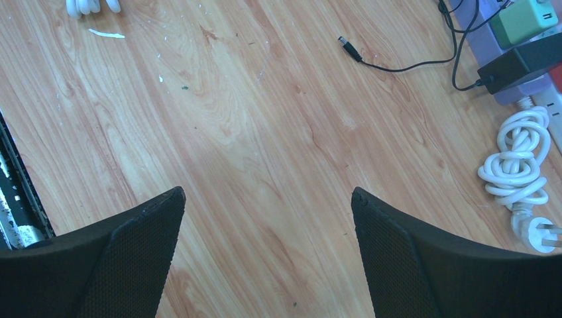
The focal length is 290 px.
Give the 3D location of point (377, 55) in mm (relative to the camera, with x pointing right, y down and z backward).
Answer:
(117, -121, -337)

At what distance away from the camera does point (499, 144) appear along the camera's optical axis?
1.089ft

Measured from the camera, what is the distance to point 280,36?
32.0cm

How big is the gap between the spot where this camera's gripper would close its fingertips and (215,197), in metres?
0.134

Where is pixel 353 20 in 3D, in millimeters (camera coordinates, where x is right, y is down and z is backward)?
(90, -164, -341)

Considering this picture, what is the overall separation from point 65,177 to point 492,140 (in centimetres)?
45.9

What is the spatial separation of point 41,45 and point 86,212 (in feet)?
0.553

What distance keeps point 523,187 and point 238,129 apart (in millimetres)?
294

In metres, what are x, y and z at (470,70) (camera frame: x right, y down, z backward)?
(0.242, -0.110, -0.356)

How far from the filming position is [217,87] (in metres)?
0.294

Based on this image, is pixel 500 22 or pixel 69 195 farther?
pixel 500 22

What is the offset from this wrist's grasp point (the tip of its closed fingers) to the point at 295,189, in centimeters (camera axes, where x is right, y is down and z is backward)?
(2.3, 1.3, -13.7)

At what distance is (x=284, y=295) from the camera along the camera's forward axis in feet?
0.863

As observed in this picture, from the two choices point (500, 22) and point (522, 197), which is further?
point (500, 22)

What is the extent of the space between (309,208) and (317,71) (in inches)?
5.93

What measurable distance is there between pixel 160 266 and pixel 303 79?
24.7 cm

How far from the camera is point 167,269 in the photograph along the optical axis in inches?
4.98

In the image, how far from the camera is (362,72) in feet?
1.078

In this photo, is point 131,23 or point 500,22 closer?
point 131,23

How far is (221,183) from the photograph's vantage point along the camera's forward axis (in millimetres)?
274

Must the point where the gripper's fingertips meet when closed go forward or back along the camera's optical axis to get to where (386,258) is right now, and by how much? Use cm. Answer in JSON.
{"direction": "back", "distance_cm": 4.8}

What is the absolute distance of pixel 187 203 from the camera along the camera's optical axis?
0.870 ft

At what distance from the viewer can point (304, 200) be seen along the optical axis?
0.285 metres

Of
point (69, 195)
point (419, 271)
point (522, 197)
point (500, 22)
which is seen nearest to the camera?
point (419, 271)

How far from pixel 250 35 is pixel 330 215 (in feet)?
0.695

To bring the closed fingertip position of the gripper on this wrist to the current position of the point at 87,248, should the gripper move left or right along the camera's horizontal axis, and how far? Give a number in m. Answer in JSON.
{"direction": "left", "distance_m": 0.044}

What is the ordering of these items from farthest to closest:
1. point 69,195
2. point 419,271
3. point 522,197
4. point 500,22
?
point 500,22 → point 522,197 → point 69,195 → point 419,271
